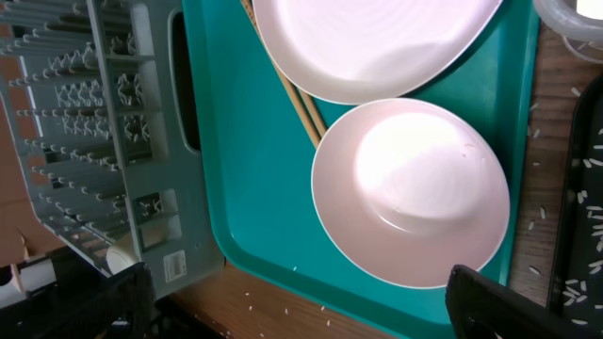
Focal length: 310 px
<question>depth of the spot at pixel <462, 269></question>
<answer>8.8 centimeters.</answer>
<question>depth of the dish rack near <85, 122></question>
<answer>55.1 centimeters.</answer>
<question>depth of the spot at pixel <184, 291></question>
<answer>50.1 centimeters.</answer>
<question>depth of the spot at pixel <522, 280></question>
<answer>19.3 centimeters.</answer>
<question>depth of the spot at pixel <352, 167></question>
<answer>24.1 centimeters.</answer>
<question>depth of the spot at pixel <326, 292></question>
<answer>29.3 centimeters.</answer>
